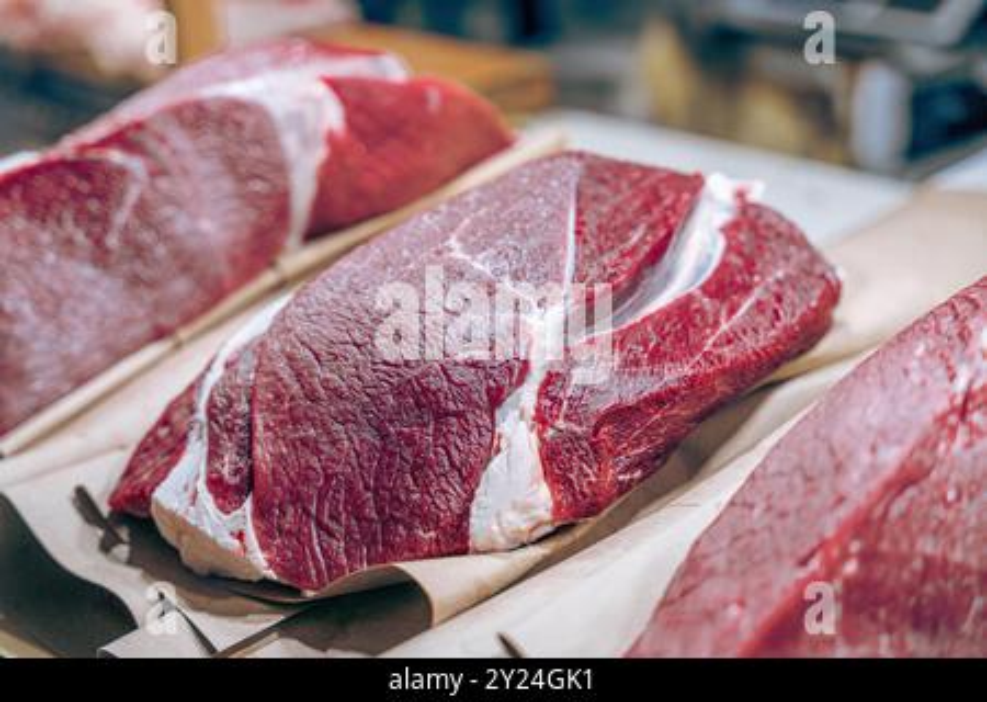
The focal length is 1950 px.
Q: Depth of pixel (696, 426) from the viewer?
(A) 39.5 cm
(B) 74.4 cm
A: B
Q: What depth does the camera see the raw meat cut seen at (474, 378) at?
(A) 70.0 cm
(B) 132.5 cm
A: A
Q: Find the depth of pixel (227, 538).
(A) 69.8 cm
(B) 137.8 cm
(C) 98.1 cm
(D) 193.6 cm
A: A
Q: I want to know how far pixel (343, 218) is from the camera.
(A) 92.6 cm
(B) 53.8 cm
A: A
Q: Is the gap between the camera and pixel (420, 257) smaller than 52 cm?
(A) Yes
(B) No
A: B
